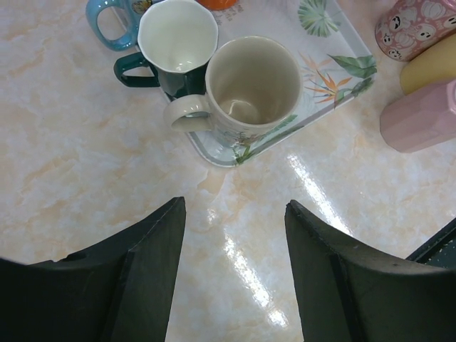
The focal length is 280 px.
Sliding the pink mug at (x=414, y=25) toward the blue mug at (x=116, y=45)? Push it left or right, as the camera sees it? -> left
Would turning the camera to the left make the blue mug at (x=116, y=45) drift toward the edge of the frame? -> no
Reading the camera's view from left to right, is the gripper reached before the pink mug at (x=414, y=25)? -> yes
